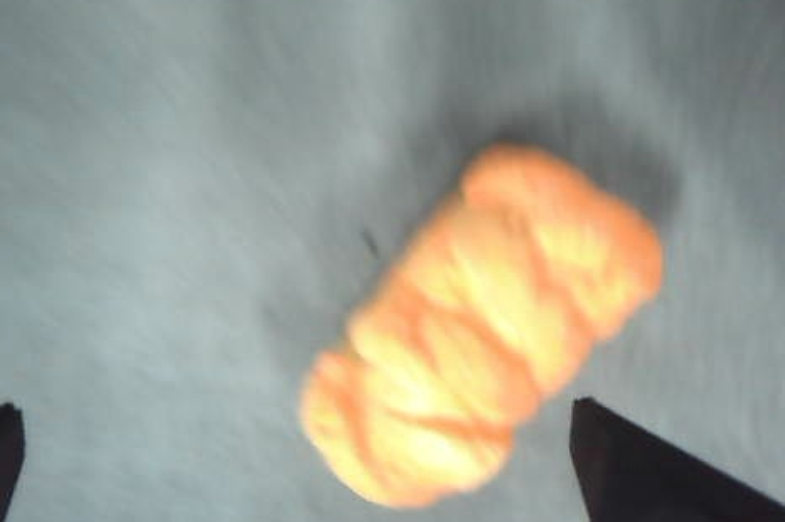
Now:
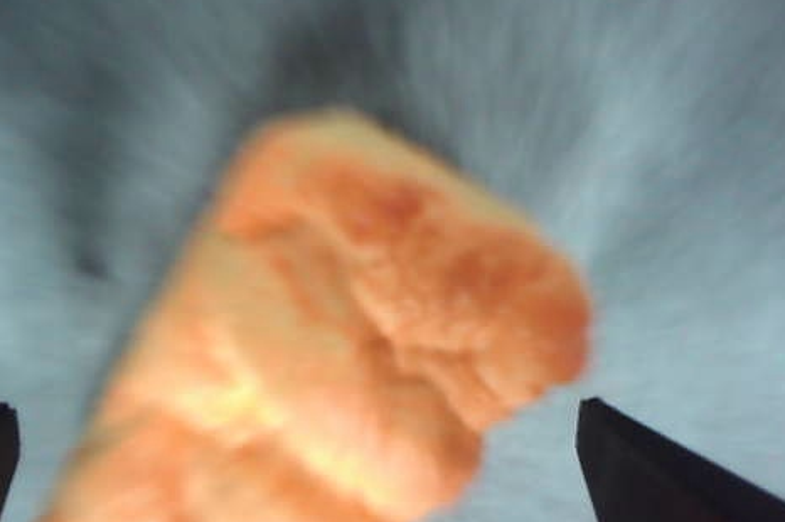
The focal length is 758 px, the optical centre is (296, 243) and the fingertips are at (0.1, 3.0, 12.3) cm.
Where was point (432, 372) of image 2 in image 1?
[570, 282]
